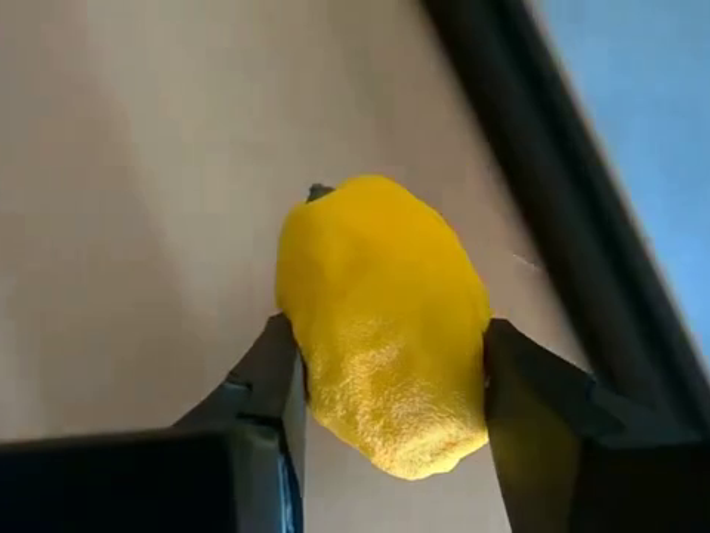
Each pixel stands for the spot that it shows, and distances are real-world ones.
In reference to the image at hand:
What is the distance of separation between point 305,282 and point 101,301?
6.8cm

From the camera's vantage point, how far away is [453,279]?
9.9 cm

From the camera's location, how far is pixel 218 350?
0.432 feet

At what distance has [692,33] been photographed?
0.158m

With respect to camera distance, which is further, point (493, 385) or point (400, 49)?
point (400, 49)

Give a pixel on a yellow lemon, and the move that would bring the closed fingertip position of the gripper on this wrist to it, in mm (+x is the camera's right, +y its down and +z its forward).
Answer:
(383, 320), offset (-3, -8, -15)

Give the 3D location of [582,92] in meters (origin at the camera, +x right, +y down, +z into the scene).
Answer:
(0.069, -0.053, 0.147)

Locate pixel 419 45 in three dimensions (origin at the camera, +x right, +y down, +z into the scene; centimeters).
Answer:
(2.0, -6.8, 14.8)

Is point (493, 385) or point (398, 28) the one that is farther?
point (398, 28)

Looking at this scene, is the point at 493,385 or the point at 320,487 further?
the point at 320,487

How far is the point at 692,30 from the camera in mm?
158

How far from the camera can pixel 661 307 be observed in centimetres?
13.0

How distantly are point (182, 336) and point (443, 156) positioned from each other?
0.091m

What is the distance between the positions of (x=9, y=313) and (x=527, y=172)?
149 millimetres

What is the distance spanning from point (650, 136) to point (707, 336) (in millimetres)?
63

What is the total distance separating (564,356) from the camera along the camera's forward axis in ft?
0.462

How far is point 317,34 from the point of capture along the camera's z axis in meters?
0.145

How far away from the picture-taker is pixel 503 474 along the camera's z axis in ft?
0.308
